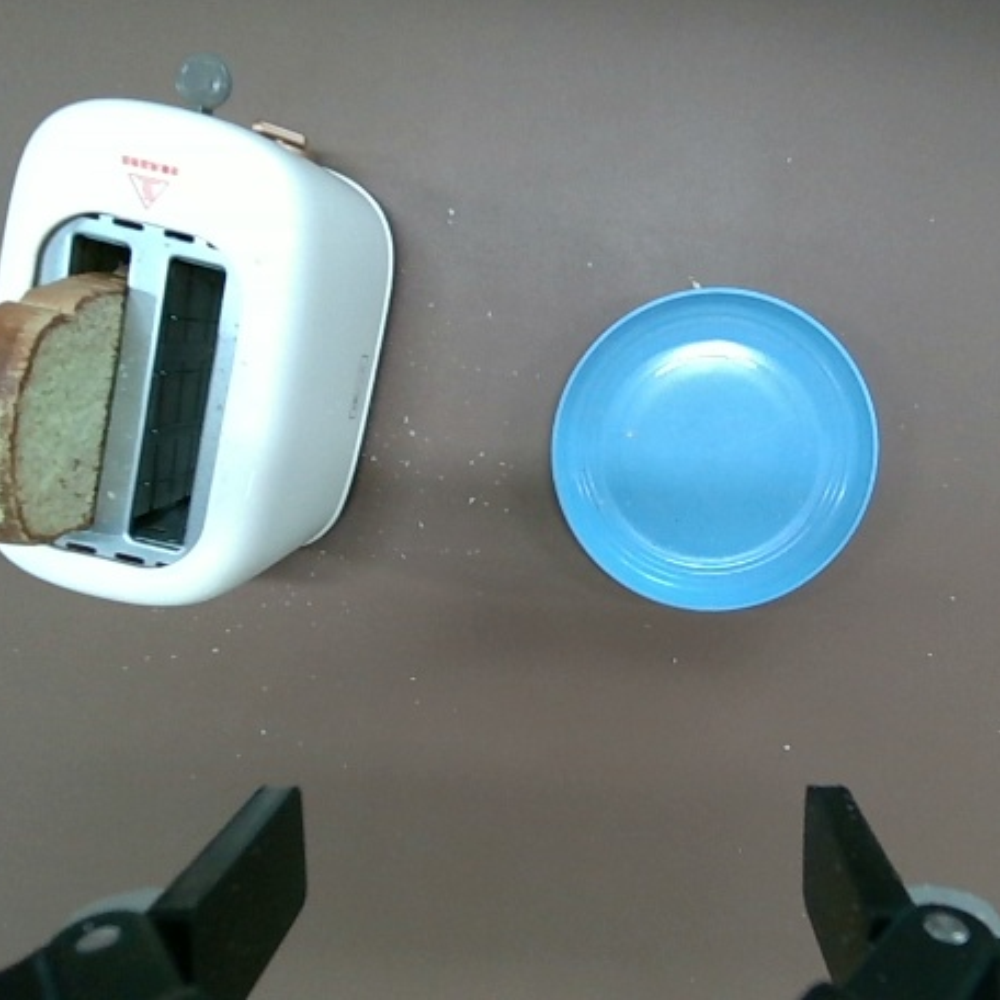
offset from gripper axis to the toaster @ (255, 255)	Left by 14.1 cm, up by 14.1 cm.
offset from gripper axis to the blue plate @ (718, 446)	Right by 7.7 cm, up by 5.3 cm.
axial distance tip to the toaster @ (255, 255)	20.9 cm.
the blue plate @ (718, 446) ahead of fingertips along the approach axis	37.6 cm.
